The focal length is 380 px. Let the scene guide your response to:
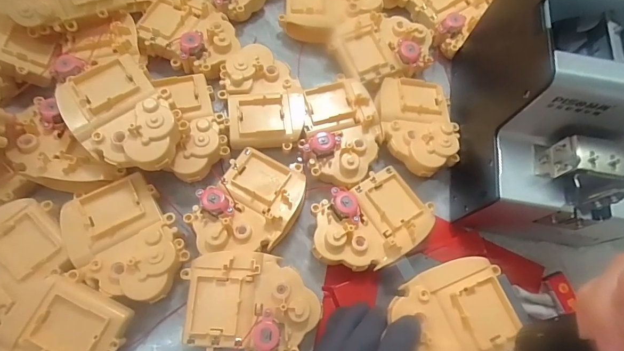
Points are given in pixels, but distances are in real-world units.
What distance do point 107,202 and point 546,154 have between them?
0.340 metres

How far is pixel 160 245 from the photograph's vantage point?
27.6 centimetres

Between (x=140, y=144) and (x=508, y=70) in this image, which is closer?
(x=140, y=144)

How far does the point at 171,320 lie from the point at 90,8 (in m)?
0.277

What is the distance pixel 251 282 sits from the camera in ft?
0.925

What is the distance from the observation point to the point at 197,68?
34.7 cm

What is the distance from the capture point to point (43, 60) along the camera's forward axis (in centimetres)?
33.4

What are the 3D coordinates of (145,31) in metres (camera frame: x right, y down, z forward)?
(-0.156, -0.135, 0.351)

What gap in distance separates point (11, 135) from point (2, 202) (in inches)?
2.06

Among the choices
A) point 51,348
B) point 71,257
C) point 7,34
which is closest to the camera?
point 51,348

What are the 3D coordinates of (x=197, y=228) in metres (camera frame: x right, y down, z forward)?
(-0.089, 0.041, 0.294)

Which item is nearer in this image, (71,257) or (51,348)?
(51,348)

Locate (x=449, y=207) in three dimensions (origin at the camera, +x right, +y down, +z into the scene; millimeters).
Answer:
(128, 29, 351)

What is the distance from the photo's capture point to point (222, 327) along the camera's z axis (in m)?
0.270

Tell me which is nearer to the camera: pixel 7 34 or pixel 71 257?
pixel 71 257

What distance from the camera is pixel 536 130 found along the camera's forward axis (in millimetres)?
291

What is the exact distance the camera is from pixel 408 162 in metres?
0.332

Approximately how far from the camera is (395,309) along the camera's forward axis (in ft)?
0.862

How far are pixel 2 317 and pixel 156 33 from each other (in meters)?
0.257

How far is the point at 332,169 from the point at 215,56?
0.156 meters

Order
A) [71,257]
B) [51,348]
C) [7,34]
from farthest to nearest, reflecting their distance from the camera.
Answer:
[7,34], [71,257], [51,348]

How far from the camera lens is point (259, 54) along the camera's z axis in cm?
35.2

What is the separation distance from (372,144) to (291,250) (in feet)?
0.386
